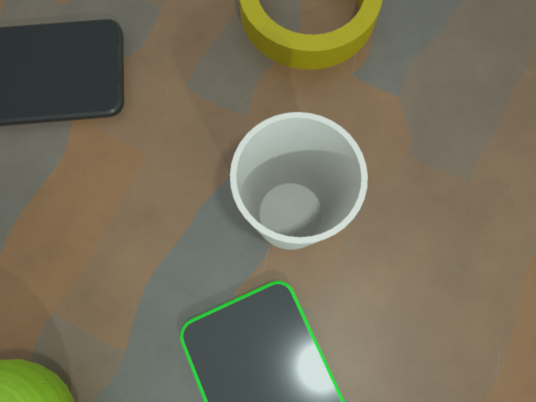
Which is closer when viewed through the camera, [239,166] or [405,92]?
[239,166]

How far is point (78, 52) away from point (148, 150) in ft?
0.289

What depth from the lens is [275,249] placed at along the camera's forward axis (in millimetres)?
308

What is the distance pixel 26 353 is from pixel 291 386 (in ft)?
0.539

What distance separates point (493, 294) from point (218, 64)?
24.2cm

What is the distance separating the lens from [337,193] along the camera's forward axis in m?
0.273

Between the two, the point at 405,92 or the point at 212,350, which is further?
the point at 405,92

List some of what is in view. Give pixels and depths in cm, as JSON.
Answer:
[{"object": "cup", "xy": [298, 179], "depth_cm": 30.8}]

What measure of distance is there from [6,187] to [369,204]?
244 millimetres

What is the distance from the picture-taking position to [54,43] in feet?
1.102

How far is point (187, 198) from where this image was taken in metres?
0.316

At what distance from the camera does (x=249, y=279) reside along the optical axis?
0.303 metres

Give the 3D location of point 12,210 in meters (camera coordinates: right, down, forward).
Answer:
(-0.169, 0.006, 0.314)

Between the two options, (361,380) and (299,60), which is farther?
(299,60)

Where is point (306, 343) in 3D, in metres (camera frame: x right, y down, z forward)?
(0.023, 0.086, 0.285)

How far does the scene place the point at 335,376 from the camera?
0.289 m

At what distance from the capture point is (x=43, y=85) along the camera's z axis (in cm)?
32.8

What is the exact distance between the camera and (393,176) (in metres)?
0.320
